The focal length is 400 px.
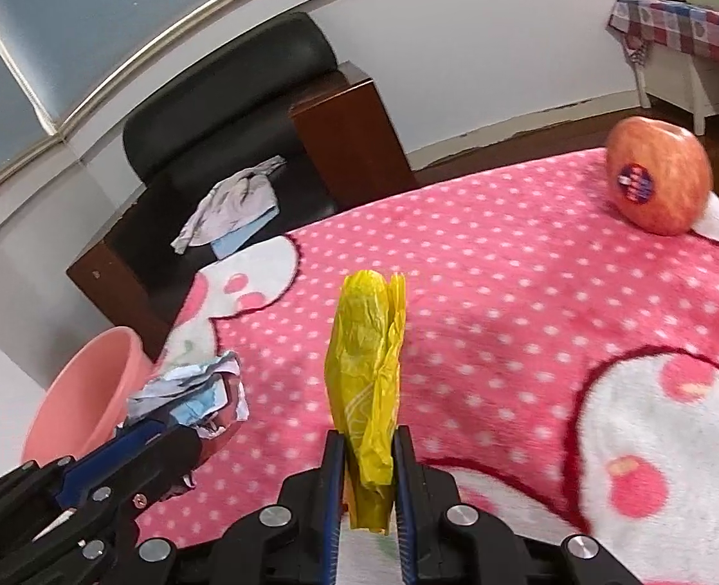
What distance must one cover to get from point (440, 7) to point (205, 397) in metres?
1.54

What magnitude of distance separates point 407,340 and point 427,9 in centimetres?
144.0

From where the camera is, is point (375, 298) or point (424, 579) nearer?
point (424, 579)

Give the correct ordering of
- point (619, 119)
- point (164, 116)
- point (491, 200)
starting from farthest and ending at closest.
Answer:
point (619, 119), point (164, 116), point (491, 200)

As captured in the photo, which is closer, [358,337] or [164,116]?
[358,337]

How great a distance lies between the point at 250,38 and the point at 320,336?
1.28 meters

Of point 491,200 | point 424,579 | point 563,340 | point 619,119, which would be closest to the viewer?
point 424,579

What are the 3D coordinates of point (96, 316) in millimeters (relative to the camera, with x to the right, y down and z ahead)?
(-1021, 63, 1296)

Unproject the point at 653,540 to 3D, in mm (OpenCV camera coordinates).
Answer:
(118, 94, 100)

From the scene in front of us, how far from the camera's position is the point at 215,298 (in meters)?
0.39

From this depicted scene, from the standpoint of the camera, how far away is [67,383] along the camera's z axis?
15.94 inches

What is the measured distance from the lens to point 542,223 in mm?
266

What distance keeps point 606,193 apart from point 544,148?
1.29 metres

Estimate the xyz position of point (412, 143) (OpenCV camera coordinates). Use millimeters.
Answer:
(212, -613, 1531)

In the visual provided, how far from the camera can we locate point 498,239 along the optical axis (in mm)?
276

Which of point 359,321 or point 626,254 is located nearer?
point 359,321

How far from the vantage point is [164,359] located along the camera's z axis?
34.2cm

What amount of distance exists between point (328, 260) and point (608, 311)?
23.0 cm

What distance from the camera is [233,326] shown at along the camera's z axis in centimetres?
34.1

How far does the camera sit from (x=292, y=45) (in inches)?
43.07

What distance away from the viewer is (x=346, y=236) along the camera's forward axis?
35.5 centimetres

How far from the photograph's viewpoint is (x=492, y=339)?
0.714 ft

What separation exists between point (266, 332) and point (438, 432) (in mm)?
172
